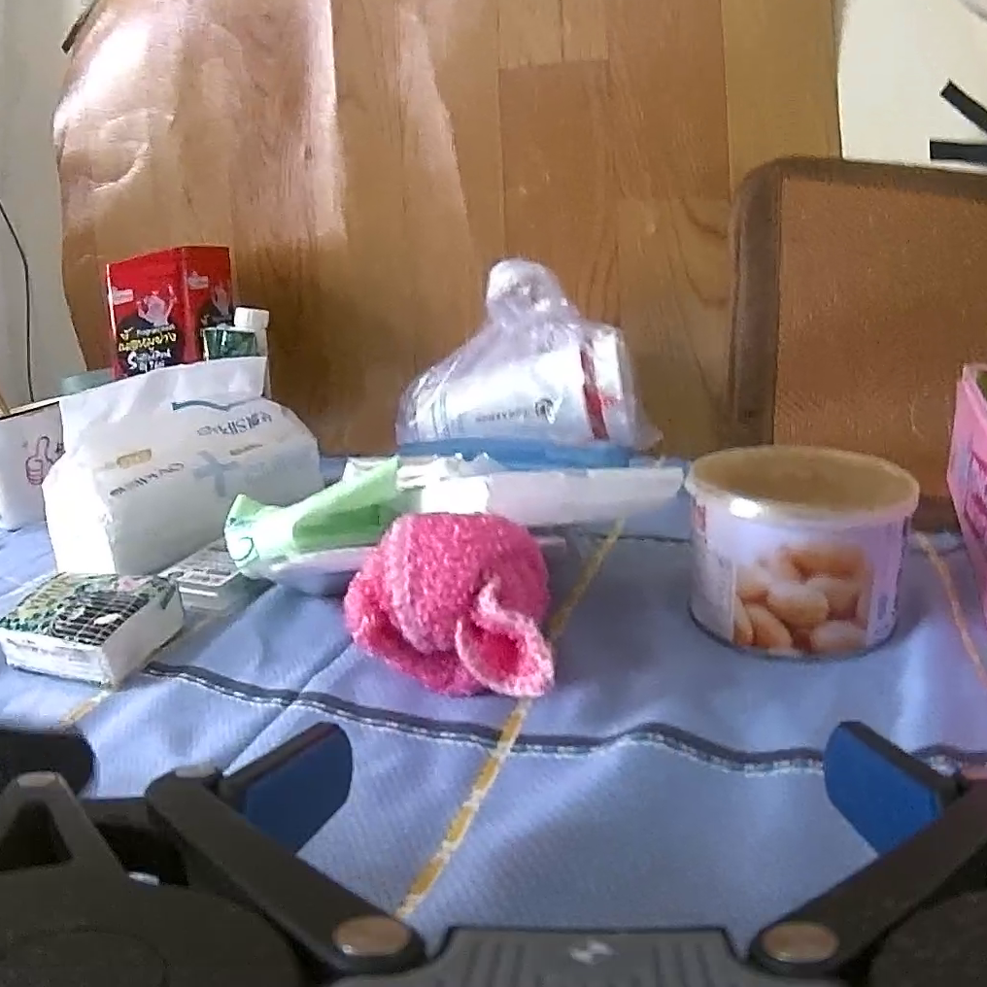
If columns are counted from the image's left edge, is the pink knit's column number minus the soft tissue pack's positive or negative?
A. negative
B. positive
B
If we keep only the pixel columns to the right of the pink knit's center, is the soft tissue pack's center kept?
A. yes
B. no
B
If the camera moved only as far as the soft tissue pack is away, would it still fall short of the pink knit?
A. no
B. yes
A
